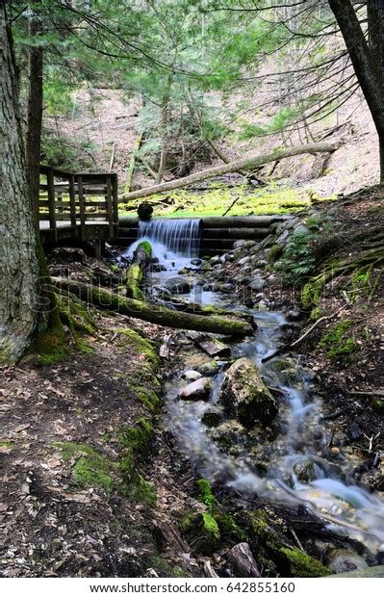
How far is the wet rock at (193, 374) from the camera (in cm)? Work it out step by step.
Opposite edges: (182, 371), (201, 377)
Physical size ≈ 26.2 cm
Apparent size = √((201 − 182)² + (377 − 371)²) = 20 px
Focal length ≈ 390 px
Depth = focal length × physical size / apparent size = 390 × 26.2 / 20 = 510.9 cm
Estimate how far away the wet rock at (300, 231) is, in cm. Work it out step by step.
Opposite edges: (293, 232), (310, 232)
Physical size ≈ 37.8 cm
Apparent size = 310 − 293 = 17 px
Depth = focal length × physical size / apparent size = 390 × 37.8 / 17 = 867.2 cm
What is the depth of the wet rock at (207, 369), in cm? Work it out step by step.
Opposite edges: (195, 369), (217, 363)
Physical size ≈ 30.5 cm
Apparent size = √((217 − 195)² + (369 − 363)²) = 23 px
Depth = focal length × physical size / apparent size = 390 × 30.5 / 23 = 517.2 cm
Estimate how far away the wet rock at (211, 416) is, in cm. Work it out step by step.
Opposite edges: (201, 417), (222, 417)
Physical size ≈ 23.5 cm
Apparent size = 222 − 201 = 21 px
Depth = focal length × physical size / apparent size = 390 × 23.5 / 21 = 436.4 cm
